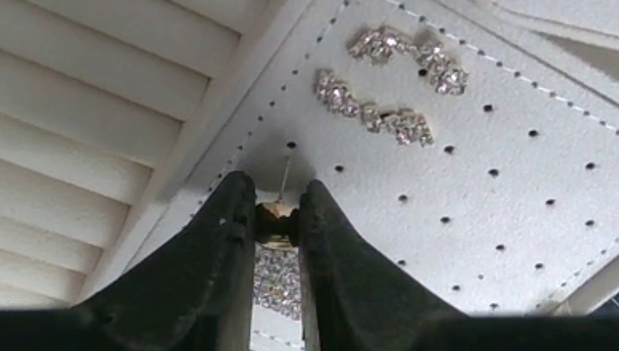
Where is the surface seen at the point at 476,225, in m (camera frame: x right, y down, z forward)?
(0.037, 0.011, 0.158)

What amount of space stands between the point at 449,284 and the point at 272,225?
51mm

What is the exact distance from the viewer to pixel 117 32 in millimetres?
129

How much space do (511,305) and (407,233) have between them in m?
0.036

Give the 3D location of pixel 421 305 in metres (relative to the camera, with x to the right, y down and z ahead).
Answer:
(0.013, 0.015, 0.081)

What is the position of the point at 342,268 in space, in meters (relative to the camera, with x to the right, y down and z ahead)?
(0.004, 0.012, 0.093)

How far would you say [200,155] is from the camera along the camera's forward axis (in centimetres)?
14.2

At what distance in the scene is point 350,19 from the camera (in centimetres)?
12.2

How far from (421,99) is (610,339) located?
0.103 m

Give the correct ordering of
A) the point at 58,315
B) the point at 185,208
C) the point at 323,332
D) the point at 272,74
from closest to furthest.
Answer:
the point at 58,315 → the point at 323,332 → the point at 272,74 → the point at 185,208

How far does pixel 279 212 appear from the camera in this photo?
148 millimetres

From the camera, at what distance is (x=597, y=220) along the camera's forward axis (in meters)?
0.157

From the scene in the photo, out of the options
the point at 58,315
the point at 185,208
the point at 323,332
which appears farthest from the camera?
the point at 185,208

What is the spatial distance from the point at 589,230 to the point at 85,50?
0.116m

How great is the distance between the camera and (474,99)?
0.135 meters

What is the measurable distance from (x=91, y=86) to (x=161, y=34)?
2.0cm

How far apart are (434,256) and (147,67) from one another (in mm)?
79

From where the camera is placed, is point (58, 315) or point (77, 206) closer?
point (58, 315)

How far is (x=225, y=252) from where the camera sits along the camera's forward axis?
9.9cm

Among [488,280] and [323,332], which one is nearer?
[323,332]

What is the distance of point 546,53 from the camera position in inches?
5.01

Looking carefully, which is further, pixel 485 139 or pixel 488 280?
pixel 488 280

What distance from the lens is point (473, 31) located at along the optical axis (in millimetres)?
124
